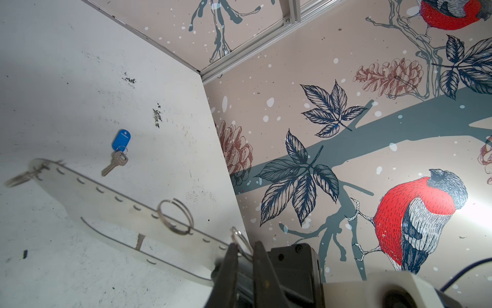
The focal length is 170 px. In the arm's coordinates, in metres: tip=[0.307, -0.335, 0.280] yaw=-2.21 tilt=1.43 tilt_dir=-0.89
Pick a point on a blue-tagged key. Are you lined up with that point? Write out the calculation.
Blue-tagged key: at (117, 157)
Where the gripper would land if lowered vertically: (18, 300)
Offset right in the picture ≈ -0.003 m
Offset up in the picture ≈ 0.188 m
Picture right, in the arm's axes = (cos(yaw), sin(yaw)) = (cos(-2.21), sin(-2.21)) = (-0.597, -0.803)
Picture up, in the arm's axes = (-sin(yaw), cos(yaw)) = (0.803, -0.597)
Move = offset right × picture right + offset up × picture up = -0.003 × (-0.597, -0.803) + 0.188 × (0.803, -0.597) = (0.153, -0.110) m
Goal = tip + move = (0.307, -0.335) + (0.153, -0.110) = (0.460, -0.445) m
Length of the move = √(0.153² + (-0.110)²) = 0.188 m
Lined up (within 0.02 m)? 0.188 ≥ 0.02, so no
